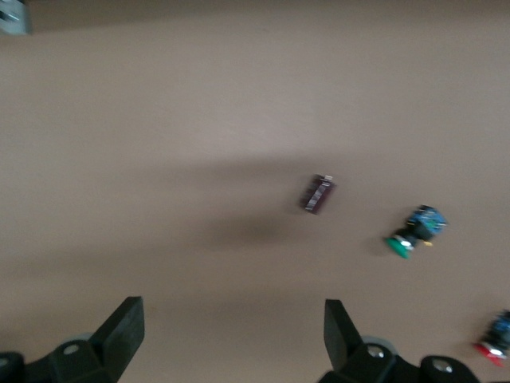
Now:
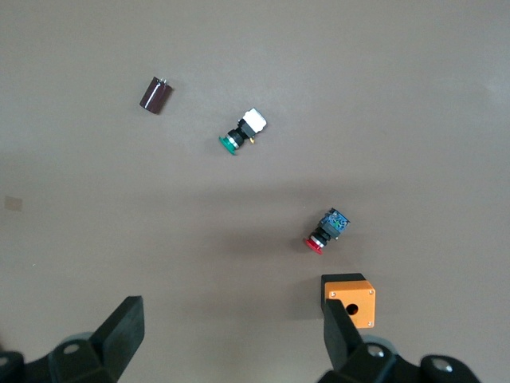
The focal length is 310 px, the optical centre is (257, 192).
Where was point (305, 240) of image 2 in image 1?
[473, 344]
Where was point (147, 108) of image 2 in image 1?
[308, 209]
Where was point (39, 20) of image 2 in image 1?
[187, 113]
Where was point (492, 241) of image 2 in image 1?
out of view
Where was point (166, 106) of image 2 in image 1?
[324, 203]
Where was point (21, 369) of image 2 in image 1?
on the gripper
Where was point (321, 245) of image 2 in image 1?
[501, 356]
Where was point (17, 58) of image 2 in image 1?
[159, 154]
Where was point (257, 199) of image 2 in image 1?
[420, 301]
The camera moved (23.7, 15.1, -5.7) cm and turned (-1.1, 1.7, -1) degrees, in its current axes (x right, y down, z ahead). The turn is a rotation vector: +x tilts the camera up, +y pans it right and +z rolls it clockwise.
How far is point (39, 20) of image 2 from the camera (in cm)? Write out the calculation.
Same point in image 1: (187, 113)
Lens distortion: small
Without the rotation = (187, 113) rotated by (1.1, -1.7, 1) degrees = (178, 105)
Shift in x = 178 - 39 = 139 px
Pixels from centre = 178 - 257 = -79 px
Depth = (focal length * move right - pixels from centre * move ahead) / shift = (310 * 23.7 - (-79) * (-5.7)) / 139 = (7347 - 450.3) / 139 = 6896.7 / 139 = 49.6 cm
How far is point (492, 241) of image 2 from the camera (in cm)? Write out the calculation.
Same point in image 1: out of view, so can't triangulate
Depth ~ 56.4 cm
